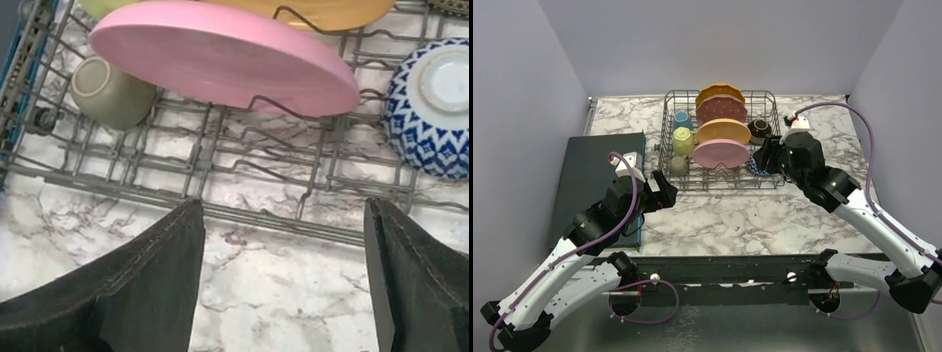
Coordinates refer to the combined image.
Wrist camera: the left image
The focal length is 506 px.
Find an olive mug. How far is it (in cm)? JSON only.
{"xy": [112, 89], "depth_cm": 44.8}
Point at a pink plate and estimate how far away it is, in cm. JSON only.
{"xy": [226, 57], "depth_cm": 38.3}
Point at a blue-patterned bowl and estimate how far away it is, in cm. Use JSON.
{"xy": [457, 109], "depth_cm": 35.6}
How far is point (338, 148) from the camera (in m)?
0.433
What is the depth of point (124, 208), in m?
0.483
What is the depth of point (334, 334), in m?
0.400
